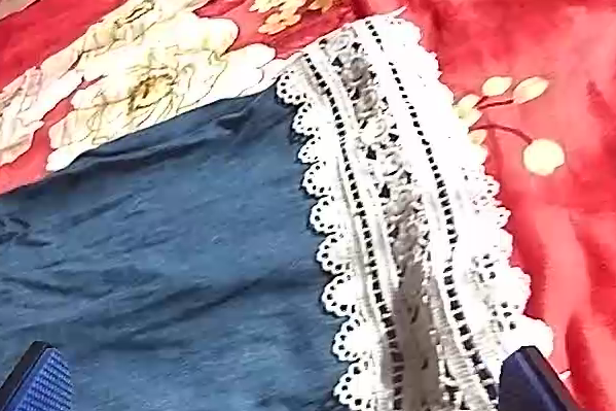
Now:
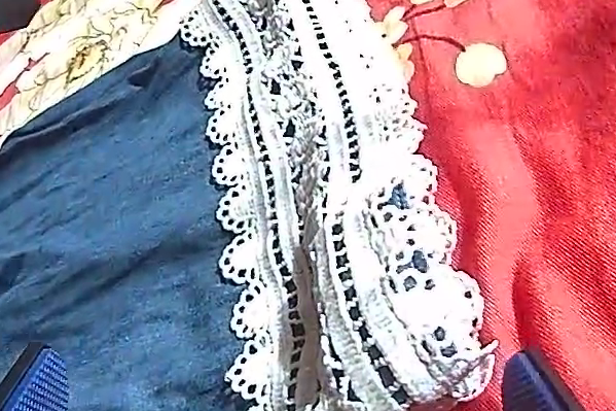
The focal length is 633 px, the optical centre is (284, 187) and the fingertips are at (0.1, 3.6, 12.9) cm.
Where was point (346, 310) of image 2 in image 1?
[460, 342]
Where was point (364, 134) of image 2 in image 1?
[456, 205]
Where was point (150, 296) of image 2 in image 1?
[251, 320]
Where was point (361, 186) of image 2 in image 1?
[462, 248]
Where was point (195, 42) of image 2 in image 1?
[290, 100]
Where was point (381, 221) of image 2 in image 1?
[486, 278]
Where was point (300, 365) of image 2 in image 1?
[404, 384]
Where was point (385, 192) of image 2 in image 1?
[489, 255]
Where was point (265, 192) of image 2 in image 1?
[363, 242]
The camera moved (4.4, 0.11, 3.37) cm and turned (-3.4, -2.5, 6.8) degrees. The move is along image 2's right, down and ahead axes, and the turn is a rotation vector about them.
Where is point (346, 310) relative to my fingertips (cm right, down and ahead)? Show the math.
In image 1: (460, 342)
Lens distortion: small
Without the rotation = (460, 342) rotated by (3.4, 2.5, -6.8) degrees = (503, 281)
Disparity in x = 503 − 346 = 157 px
Pixels from centre = 503 − 284 = 219 px
Depth = (focal length × move right − pixels from centre × move ahead) / disparity = (633 × 4.4 − 219 × 3.37) / 157 = (2785.2 − 738.03) / 157 = 2047.17 / 157 = 13.0 cm
Right of the camera = (x − centre x) × depth / focal length = (346 − 284) × 13.0 / 633 = 1.3 cm
Down from the camera = (y − centre y) × depth / focal length = (310 − 187) × 13.0 / 633 = 2.5 cm
From the fingertips = (right, down, depth) − fingertips = (1.3, 2.5, 13.0) − (0.1, 3.6, 12.9) = (1.2, -1.1, 0.1) cm
Would closing now pinch that exact spot? yes
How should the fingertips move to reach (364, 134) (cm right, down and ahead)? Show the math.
In image 1: (456, 205)
Lens distortion: small
Without the rotation = (456, 205) rotated by (3.4, 2.5, -6.8) degrees = (485, 145)
Disparity in x = 485 − 364 = 121 px
Pixels from centre = 485 − 284 = 201 px
Depth = (focal length × move right − pixels from centre × move ahead) / disparity = (633 × 4.4 − 201 × 3.37) / 121 = (2785.2 − 677.37) / 121 = 2107.83 / 121 = 17.4 cm
Right of the camera = (x − centre x) × depth / focal length = (364 − 284) × 17.4 / 633 = 2.2 cm
Down from the camera = (y − centre y) × depth / focal length = (134 − 187) × 17.4 / 633 = -1.5 cm
From the fingertips = (right, down, depth) − fingertips = (2.2, -1.5, 17.4) − (0.1, 3.6, 12.9) = (2.1, -5.1, 4.5) cm
Would closing now pinch that exact spot? no
